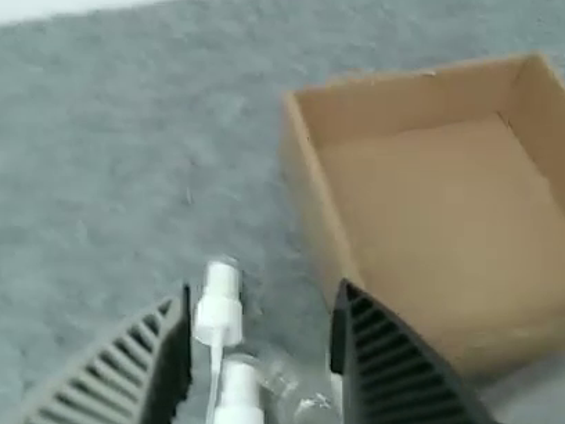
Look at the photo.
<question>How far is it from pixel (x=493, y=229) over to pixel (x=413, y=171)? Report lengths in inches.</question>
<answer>~2.0 in.</answer>
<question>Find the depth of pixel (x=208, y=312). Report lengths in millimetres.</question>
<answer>~274 mm.</answer>
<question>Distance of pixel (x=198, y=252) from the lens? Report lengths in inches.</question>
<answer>~11.9 in.</answer>
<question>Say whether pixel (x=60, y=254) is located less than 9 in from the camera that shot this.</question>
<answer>No.</answer>
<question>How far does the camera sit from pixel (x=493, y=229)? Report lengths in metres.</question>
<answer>~0.323 m.</answer>
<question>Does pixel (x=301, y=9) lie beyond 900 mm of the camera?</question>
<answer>No.</answer>
